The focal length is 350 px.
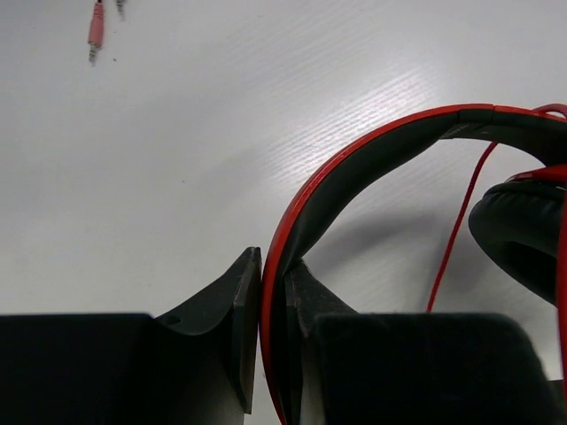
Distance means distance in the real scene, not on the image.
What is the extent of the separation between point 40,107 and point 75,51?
51mm

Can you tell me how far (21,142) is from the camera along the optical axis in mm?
263

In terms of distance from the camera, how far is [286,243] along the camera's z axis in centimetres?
11.6

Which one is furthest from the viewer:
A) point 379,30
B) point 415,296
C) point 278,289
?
point 379,30

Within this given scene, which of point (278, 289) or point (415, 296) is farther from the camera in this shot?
point (415, 296)

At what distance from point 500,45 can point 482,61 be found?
0.69 inches

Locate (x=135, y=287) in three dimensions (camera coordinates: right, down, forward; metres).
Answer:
(-0.107, 0.050, 0.245)

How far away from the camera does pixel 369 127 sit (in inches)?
9.59

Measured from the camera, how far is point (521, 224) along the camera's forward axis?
0.456ft

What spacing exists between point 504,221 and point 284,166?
0.465 feet

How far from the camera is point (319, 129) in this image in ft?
0.81

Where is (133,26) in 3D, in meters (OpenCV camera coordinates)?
(-0.119, -0.149, 0.266)

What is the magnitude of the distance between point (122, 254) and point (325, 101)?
18.2 centimetres

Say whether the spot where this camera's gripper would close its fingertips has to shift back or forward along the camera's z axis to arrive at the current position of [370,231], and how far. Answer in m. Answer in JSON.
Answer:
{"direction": "forward", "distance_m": 0.087}

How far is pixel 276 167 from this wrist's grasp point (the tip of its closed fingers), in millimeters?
109

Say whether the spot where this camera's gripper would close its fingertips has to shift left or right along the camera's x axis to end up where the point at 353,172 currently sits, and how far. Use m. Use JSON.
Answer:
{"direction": "right", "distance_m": 0.030}

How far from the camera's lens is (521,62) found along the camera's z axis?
9.42 inches

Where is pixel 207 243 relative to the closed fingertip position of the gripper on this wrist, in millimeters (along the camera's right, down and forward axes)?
(-49, 2, 94)

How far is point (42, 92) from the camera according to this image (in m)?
0.27

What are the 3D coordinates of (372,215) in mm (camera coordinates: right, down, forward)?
(59, -1, 237)

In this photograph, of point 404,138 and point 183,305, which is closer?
point 183,305

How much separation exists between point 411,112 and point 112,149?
0.22 m

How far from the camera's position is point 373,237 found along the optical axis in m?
0.23

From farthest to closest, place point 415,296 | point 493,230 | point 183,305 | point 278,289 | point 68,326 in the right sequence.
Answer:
point 415,296 → point 493,230 → point 278,289 → point 183,305 → point 68,326

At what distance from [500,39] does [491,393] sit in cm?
28.9

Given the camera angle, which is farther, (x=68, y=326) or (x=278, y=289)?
(x=278, y=289)

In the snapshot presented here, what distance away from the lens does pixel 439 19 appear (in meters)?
0.25
